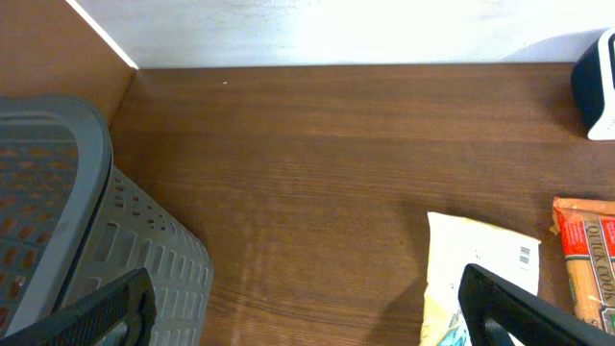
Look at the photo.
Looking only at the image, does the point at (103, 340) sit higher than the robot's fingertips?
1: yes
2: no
2
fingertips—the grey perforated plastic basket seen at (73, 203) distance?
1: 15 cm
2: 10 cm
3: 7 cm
1
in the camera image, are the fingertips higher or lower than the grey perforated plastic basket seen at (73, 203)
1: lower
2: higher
1
